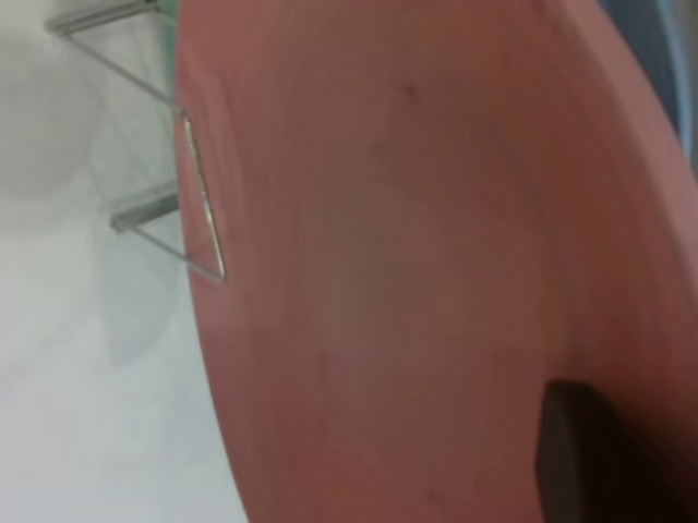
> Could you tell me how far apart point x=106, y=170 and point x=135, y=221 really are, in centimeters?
2.8 cm
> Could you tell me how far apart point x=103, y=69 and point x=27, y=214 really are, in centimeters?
6.8 cm
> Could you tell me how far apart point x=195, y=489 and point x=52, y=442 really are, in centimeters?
9.7 cm
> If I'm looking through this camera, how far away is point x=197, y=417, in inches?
14.6 in
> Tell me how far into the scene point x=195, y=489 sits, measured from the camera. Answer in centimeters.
38.8 cm
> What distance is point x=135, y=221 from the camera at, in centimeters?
30.9 cm
